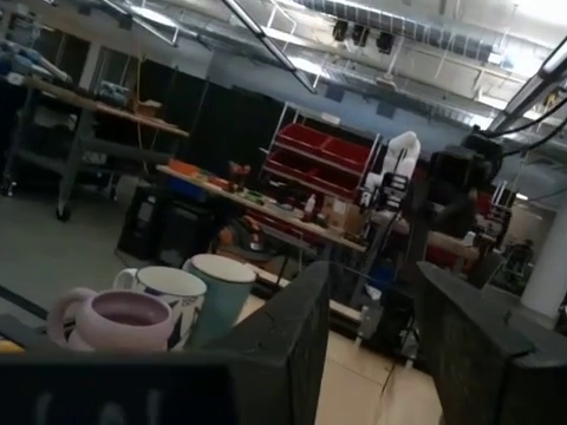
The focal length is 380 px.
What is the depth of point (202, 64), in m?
4.601
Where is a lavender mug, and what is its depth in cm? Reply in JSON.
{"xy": [105, 329], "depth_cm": 33.3}
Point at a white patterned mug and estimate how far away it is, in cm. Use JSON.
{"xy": [168, 283], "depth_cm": 45.0}
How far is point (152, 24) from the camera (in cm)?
453.8
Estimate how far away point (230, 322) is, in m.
0.533
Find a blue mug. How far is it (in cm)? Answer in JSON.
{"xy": [228, 278], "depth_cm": 51.1}
